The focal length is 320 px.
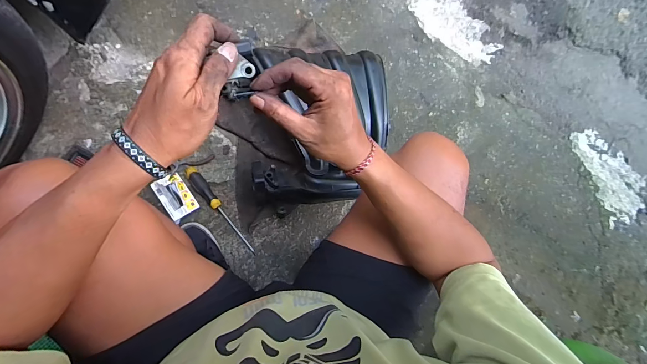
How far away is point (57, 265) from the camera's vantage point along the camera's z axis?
0.265 meters

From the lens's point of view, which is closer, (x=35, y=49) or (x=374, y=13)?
(x=35, y=49)

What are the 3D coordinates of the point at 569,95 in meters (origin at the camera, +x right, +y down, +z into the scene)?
(0.823, -0.289, 1.076)

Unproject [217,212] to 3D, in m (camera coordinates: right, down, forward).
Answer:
(-0.253, 0.074, 0.770)

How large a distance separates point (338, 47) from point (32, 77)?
2.173ft

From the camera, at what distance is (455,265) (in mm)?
402

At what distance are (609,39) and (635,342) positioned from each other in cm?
103.1

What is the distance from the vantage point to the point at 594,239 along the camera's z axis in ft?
3.521

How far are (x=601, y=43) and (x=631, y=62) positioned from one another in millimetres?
154

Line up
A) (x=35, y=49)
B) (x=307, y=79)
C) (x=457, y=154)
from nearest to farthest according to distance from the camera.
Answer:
(x=307, y=79), (x=457, y=154), (x=35, y=49)

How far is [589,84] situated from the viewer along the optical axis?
1.108 meters

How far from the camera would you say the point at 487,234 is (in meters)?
0.978

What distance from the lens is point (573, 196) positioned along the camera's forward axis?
1048 mm

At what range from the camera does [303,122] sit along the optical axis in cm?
31.3

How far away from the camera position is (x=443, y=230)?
1.281 feet

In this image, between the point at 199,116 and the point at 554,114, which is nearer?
the point at 199,116

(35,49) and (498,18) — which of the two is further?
(498,18)

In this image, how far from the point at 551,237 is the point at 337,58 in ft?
2.879

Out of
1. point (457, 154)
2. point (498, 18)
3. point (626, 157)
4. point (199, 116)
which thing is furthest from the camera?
point (626, 157)

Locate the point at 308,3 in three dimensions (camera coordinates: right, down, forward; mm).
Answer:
(-40, -485, 872)

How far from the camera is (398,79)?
3.028 feet

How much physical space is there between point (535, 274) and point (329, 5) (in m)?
1.001

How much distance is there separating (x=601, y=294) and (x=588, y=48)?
822 millimetres
